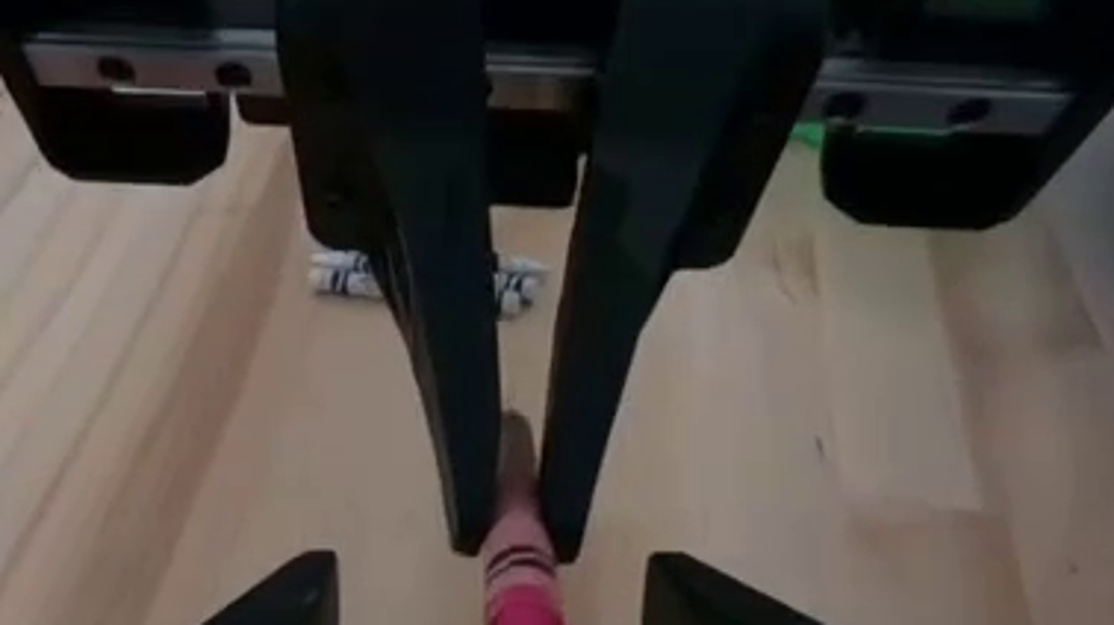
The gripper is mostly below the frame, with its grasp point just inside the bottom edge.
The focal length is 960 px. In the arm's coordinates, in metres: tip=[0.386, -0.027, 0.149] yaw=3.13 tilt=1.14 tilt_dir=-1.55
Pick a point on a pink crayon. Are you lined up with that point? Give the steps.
Pink crayon: at (517, 549)
Spot straight below the gripper: (509, 602)
Offset right in the picture ≈ 0.001 m
Offset up in the picture ≈ 0.005 m
Picture right, in the arm's axes = (cos(yaw), sin(yaw)) = (cos(3.13), sin(3.13)) = (-1.000, 0.012)
Picture up, in the arm's axes = (-sin(yaw), cos(yaw)) = (-0.012, -1.000)
Move = offset right × picture right + offset up × picture up = 0.001 × (-1.000, 0.012) + 0.005 × (-0.012, -1.000) = (-0.001, -0.005) m
New position = tip + move = (0.386, -0.027) + (-0.001, -0.005) = (0.385, -0.032) m
Length of the move = √((-0.001)² + (-0.005)²) = 0.005 m
Lined up (within 0.02 m)? 0.005 < 0.02, so yes
